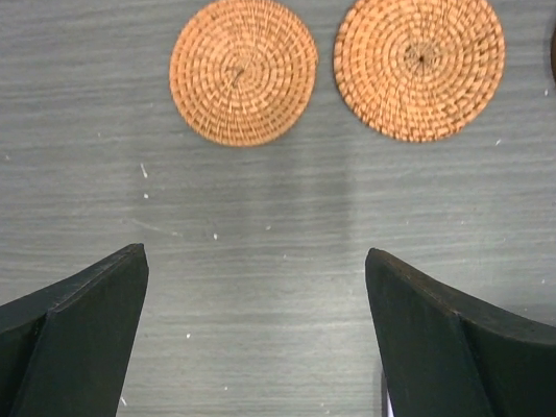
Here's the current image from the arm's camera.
[INFO] viewer distance to the spot at pixel x=441, y=219 (millimeters): 274
[INFO] the spot at pixel x=238, y=247 z distance from camera (millimeters): 280
[INFO] the spot at pixel x=416, y=9 camera depth (millimeters): 262
[INFO] the spot at pixel x=267, y=86 distance from lens (millimeters): 267
[INFO] direct distance the spot at pixel x=67, y=137–the spot at pixel x=267, y=86 (millimeters): 144
[INFO] the spot at pixel x=106, y=328-the spot at pixel x=67, y=137 closer to camera: spot at pixel x=106, y=328
